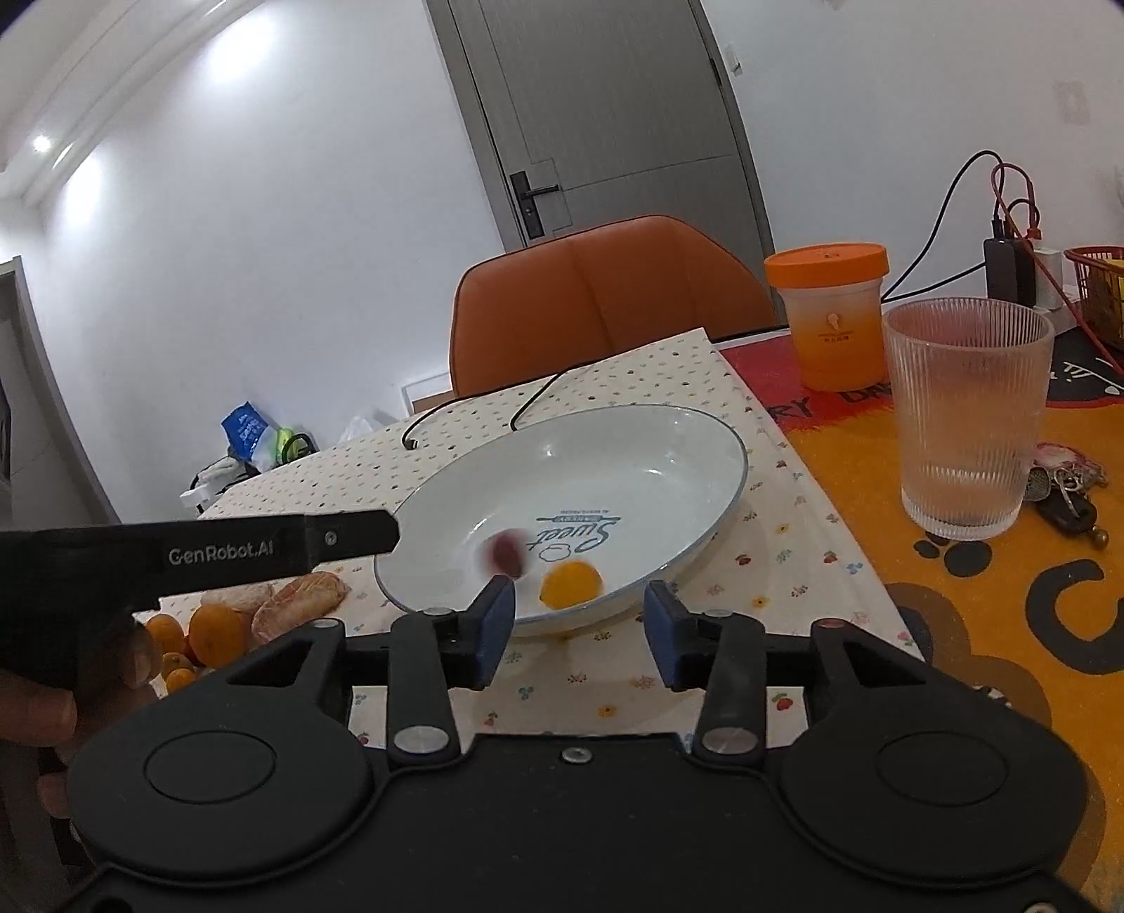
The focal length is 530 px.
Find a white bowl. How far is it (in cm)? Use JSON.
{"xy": [626, 489], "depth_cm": 32.0}
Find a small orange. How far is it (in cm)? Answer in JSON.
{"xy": [216, 632], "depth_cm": 25.6}
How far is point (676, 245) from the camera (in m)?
0.736
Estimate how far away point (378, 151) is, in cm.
148.1
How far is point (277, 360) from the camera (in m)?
1.808
